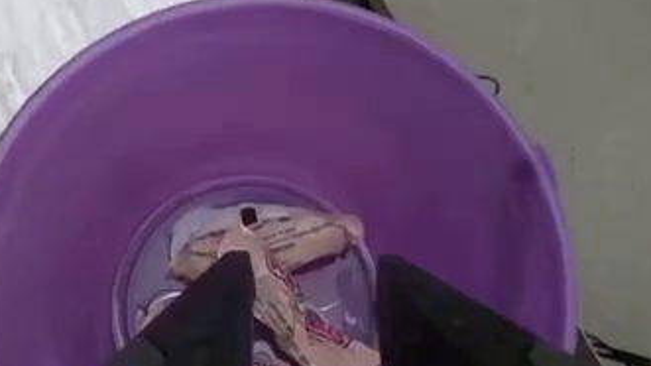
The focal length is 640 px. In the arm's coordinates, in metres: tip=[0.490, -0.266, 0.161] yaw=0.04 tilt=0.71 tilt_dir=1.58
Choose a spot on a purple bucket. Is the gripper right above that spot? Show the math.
Purple bucket: pixel (268, 89)
Going straight down, the gripper lands at: (274, 348)
Offset right in the picture ≈ -0.005 m
Offset up in the picture ≈ 0.076 m
Picture right, in the arm's axes = (cos(yaw), sin(yaw)) = (cos(0.04), sin(0.04)) = (0.999, 0.040)
Picture up, in the arm's axes = (-sin(yaw), cos(yaw)) = (-0.040, 0.999)
Move = offset right × picture right + offset up × picture up = -0.005 × (0.999, 0.040) + 0.076 × (-0.040, 0.999) = (-0.008, 0.076) m
New position = tip + move = (0.490, -0.266) + (-0.008, 0.076) = (0.482, -0.190) m
Length of the move = √((-0.008)² + 0.076²) = 0.076 m
Lined up (within 0.02 m)? 0.076 ≥ 0.02, so no
